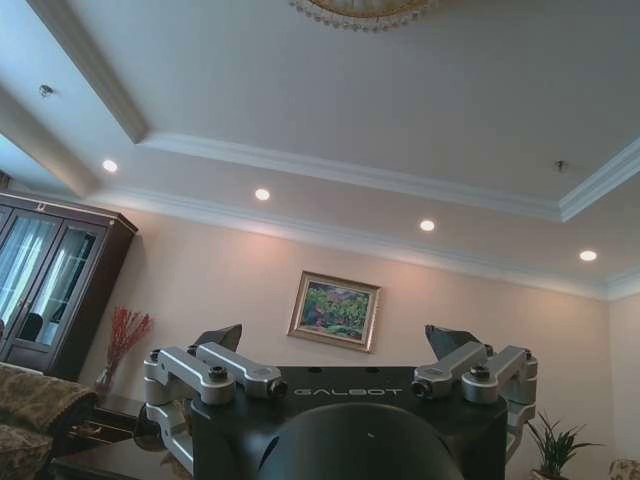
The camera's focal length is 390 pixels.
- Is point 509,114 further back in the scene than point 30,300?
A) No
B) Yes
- A) No
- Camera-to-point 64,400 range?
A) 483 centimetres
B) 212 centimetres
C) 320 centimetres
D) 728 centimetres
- B) 212 centimetres
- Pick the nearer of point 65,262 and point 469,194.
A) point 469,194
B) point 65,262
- A) point 469,194
